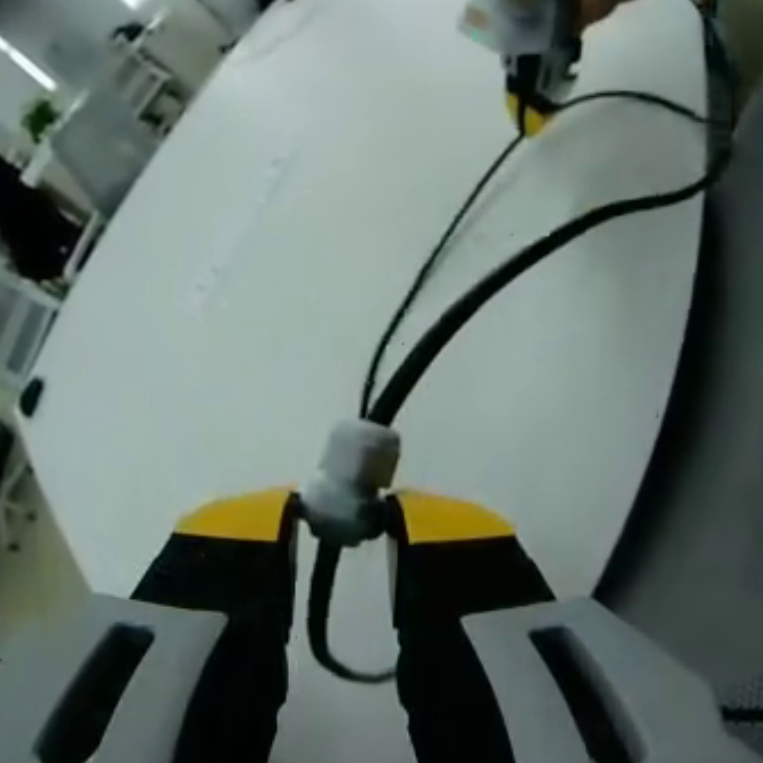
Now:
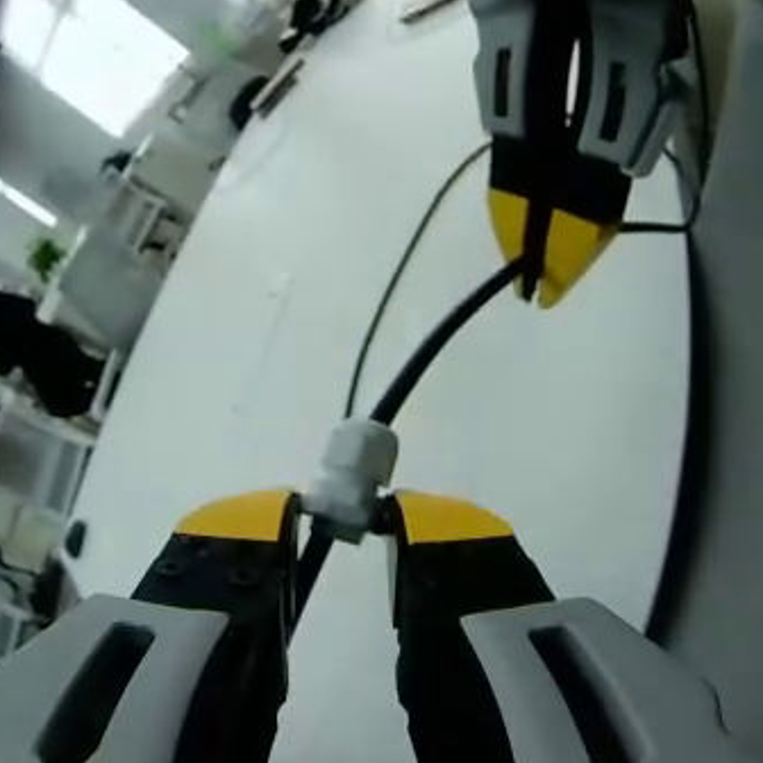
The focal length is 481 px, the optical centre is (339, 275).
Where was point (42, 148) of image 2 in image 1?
[53, 12]
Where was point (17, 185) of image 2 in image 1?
[22, 46]
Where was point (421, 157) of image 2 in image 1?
[448, 60]
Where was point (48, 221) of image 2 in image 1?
[48, 84]
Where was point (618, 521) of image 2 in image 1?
[594, 451]
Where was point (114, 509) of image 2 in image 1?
[72, 372]
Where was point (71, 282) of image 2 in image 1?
[63, 144]
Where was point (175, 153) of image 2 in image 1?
[188, 30]
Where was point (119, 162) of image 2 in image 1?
[130, 32]
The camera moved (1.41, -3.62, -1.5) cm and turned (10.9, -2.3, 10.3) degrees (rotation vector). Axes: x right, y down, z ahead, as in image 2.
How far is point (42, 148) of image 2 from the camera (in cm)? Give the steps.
Match in image 1: (53, 12)
Lens distortion: too large to triangulate
Estimated depth: about 416.6 cm
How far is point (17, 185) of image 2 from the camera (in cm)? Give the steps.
Match in image 1: (22, 46)
Lens distortion: too large to triangulate
Estimated depth: about 483.5 cm
